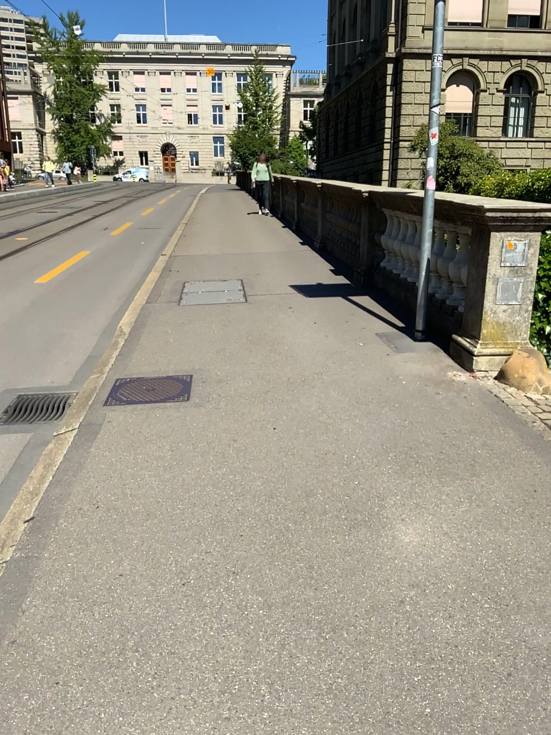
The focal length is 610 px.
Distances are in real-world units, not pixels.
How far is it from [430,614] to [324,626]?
13.2 inches

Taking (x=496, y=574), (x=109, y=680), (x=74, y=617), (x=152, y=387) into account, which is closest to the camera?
(x=109, y=680)

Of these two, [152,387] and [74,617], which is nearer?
[74,617]

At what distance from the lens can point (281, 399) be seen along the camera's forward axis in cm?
369

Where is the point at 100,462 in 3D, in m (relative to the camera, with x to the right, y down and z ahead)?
(-0.85, 0.47, 2.94)

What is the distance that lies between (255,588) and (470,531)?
0.86 meters

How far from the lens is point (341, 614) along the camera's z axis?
191 cm

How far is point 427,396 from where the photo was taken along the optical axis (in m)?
3.70

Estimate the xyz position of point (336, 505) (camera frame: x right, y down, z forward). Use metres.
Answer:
(0.24, 0.58, 2.52)

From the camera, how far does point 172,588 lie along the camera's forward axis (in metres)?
2.06

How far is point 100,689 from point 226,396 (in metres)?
2.19

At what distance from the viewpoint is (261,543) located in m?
2.29

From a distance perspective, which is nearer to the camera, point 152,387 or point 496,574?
point 496,574

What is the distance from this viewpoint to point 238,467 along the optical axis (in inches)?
112

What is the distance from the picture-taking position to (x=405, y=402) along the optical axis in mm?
3615

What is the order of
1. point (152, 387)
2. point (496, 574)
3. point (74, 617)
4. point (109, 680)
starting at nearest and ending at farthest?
point (109, 680) → point (74, 617) → point (496, 574) → point (152, 387)

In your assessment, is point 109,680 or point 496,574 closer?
point 109,680

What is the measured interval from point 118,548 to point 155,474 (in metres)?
0.57

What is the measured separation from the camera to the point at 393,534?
2.32 meters

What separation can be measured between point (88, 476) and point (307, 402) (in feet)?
4.47

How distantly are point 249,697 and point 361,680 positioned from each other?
1.01ft

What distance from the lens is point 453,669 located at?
170 centimetres

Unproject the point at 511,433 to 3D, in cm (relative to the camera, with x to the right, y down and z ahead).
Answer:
(121, 35, 317)
